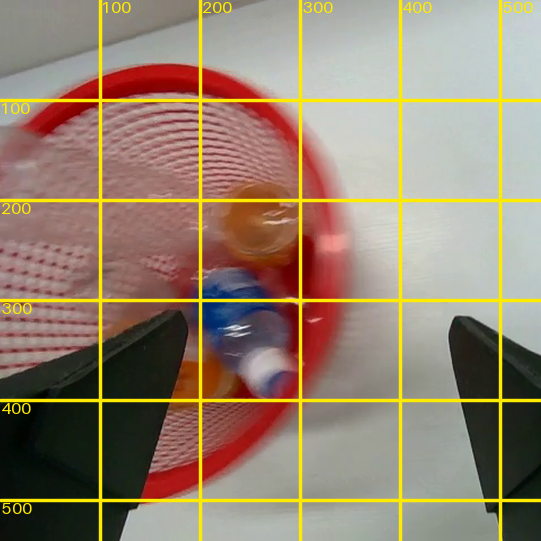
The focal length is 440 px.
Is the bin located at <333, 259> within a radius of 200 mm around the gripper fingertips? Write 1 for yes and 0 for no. 1
